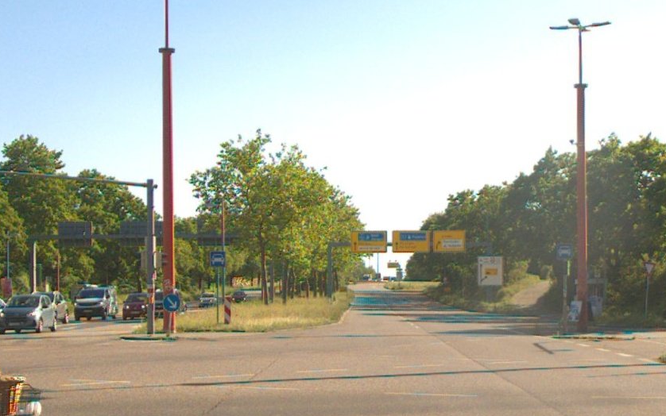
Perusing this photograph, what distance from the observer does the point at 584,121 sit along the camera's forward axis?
55.2 meters

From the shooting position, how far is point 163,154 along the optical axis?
158ft

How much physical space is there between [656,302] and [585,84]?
24.7 meters

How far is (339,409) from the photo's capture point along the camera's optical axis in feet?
56.2

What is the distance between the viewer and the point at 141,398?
18.6 m

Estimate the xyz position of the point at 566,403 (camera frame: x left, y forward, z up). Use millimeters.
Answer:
(-3366, 18302, -2684)

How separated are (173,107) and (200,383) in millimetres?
27328

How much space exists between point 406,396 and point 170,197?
97.8 feet

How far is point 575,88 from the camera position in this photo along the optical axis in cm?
5521

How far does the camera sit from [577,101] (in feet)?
181

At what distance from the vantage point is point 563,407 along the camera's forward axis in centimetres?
1769

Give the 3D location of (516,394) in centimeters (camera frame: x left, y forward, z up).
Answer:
(-285, 1967, -275)

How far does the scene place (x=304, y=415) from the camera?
1636 cm

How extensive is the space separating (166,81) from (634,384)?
2981 centimetres

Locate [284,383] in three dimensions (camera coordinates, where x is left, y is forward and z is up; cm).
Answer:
(84, 2186, -286)

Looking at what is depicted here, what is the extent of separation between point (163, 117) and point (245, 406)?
104ft

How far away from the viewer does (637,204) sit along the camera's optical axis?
243 feet
